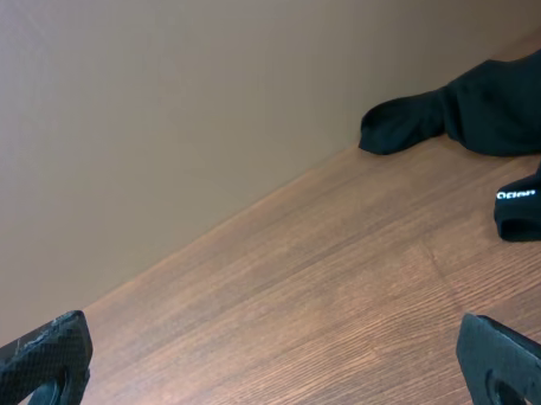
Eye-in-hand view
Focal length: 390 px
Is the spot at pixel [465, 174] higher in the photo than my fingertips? Yes.
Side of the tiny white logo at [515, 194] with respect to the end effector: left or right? Should be right.
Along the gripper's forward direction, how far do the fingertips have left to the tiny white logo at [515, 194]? Roughly 21.5 cm.
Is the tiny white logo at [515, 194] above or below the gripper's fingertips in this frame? In the frame, the tiny white logo at [515, 194] is above the gripper's fingertips.
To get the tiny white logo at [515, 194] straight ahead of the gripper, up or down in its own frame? Move down.
